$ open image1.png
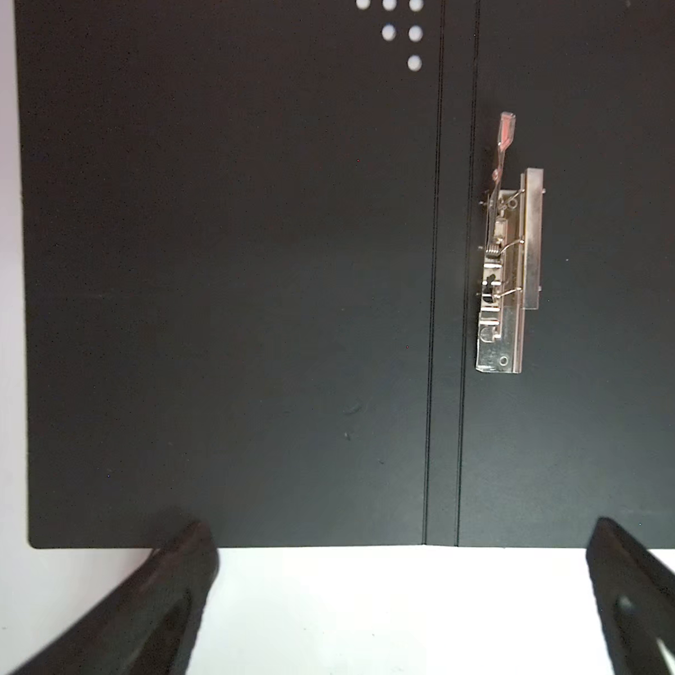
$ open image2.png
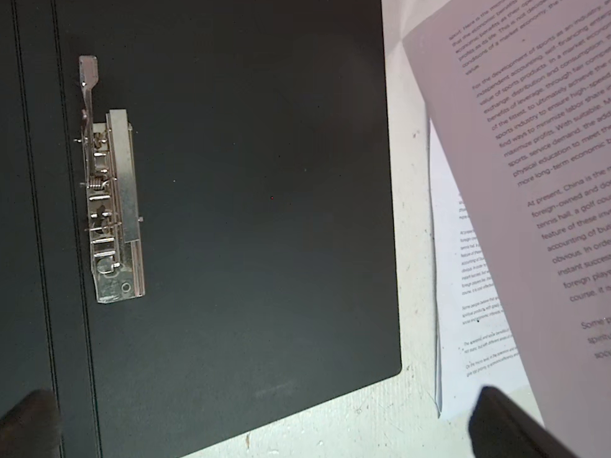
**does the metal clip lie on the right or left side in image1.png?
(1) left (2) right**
2

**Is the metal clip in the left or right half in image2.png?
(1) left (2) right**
1

